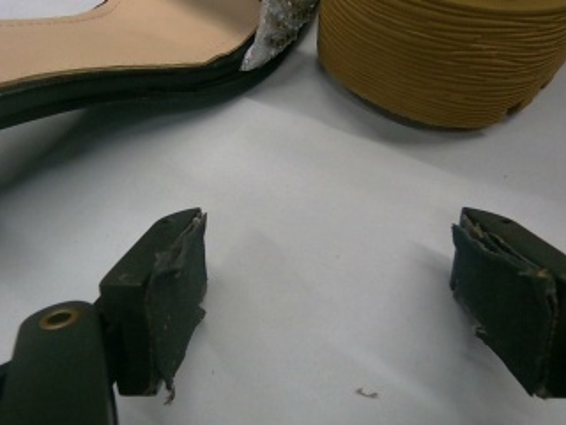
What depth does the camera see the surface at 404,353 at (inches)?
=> That's 3.7 in.
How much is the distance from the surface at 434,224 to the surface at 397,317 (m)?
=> I get 0.032 m.
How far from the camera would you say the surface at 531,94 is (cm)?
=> Estimated at 12.6 cm.
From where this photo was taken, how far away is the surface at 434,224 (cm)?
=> Looks like 11.5 cm.
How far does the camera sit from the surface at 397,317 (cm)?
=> The surface at 397,317 sits about 10.0 cm away.
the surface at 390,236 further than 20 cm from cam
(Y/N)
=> N
